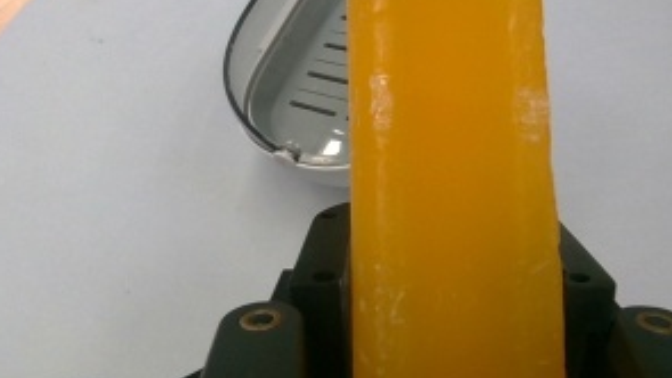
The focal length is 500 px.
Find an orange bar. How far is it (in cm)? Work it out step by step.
Position in the image: (456, 285)
Opposite edges: (353, 259), (558, 253)
Size in pixels = √((558 - 353)² + (259 - 253)²) = 205 px
Physical size ≈ 3.2 cm
Depth = focal length · physical size / size in pixels = 500 · 3.2 / 205 = 7.8 cm
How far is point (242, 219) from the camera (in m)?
0.239
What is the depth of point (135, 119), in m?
0.256
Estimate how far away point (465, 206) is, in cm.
7.6
